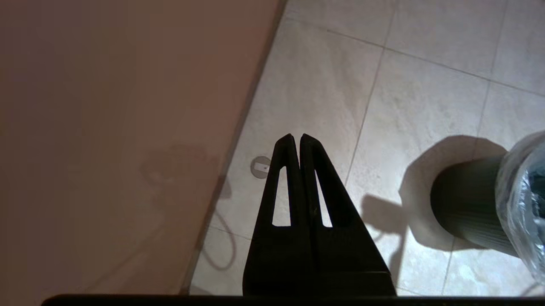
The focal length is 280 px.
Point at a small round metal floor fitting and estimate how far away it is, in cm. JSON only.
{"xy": [260, 166], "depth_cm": 72.7}
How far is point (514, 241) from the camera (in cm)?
42.2
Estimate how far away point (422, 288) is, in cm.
67.9
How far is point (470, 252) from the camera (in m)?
0.691
